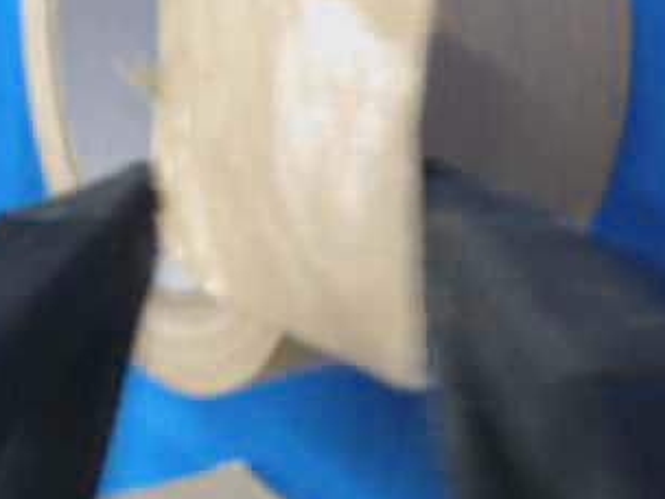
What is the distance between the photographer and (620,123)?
16.1 centimetres

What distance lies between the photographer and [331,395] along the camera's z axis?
226 millimetres

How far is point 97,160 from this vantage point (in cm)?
22.1

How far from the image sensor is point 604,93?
0.159m

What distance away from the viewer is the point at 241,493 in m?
0.247

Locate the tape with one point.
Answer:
[298, 180]

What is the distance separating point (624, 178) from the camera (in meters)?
0.162

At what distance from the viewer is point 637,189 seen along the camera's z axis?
0.160 m
